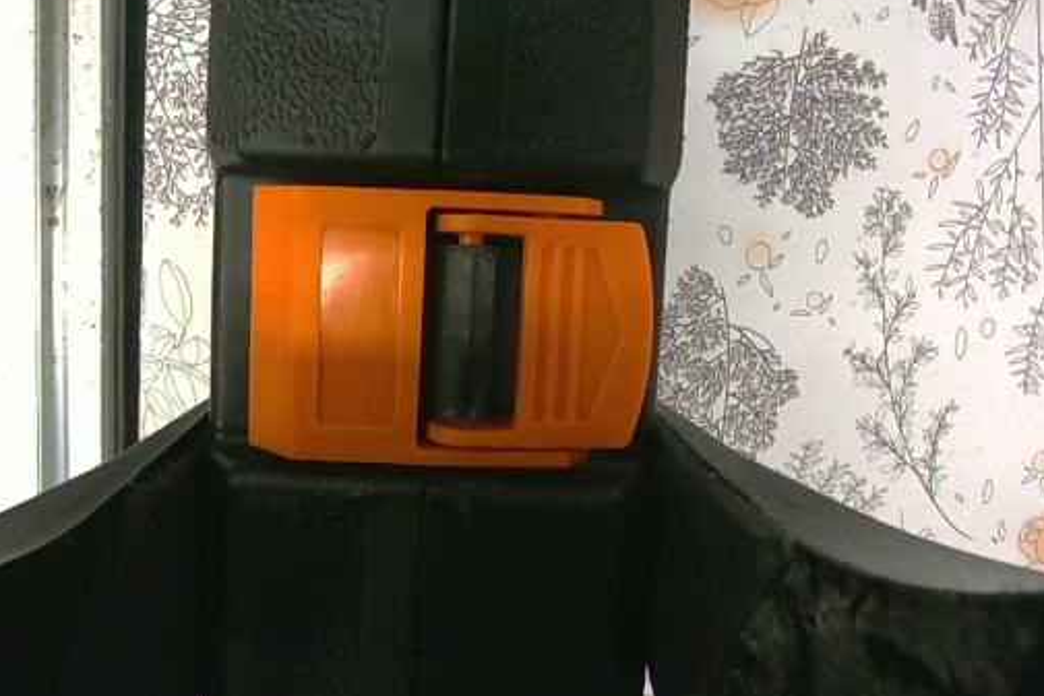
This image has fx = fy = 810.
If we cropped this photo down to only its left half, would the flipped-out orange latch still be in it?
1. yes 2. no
1
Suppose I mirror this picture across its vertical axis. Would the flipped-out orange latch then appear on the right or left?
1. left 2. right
2
